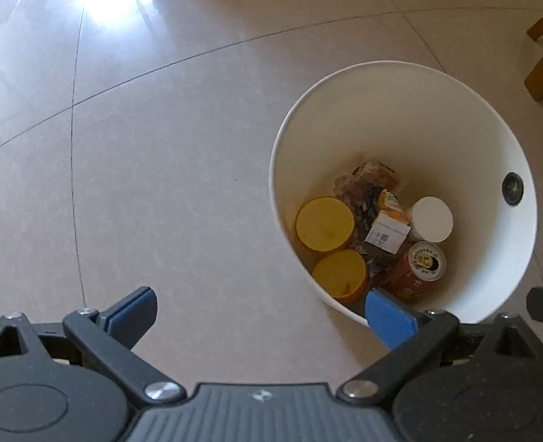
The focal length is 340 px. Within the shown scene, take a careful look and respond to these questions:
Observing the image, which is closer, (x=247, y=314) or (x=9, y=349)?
(x=9, y=349)

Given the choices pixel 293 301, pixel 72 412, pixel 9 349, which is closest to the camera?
pixel 72 412

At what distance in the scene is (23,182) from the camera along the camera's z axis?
0.610 meters

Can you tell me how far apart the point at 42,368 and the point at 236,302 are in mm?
443

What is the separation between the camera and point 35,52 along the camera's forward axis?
73.2cm

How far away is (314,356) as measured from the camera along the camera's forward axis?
453mm

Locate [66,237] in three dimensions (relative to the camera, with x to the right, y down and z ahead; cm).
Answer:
(-38.9, 3.4, 55.5)

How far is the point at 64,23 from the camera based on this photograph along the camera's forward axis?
0.748 metres

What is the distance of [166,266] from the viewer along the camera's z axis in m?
0.521

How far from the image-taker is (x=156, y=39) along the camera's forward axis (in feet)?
2.186

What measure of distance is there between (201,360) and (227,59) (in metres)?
0.561

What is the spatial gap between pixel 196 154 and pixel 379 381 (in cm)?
55.3

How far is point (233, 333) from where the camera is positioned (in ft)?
1.566

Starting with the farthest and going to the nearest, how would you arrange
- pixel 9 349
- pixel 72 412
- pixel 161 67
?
1. pixel 161 67
2. pixel 9 349
3. pixel 72 412

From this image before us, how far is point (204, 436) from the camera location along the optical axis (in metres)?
0.050

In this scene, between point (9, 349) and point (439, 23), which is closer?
point (9, 349)

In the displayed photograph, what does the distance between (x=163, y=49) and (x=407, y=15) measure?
0.550 metres

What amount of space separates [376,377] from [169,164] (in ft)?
1.850

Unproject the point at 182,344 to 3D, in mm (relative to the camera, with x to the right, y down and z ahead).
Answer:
(-133, 189, 479)

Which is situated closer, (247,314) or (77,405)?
(77,405)

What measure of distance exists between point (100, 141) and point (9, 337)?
0.633 metres

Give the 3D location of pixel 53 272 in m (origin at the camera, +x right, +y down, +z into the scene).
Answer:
(-0.412, 0.102, 0.537)

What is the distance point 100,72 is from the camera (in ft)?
2.173
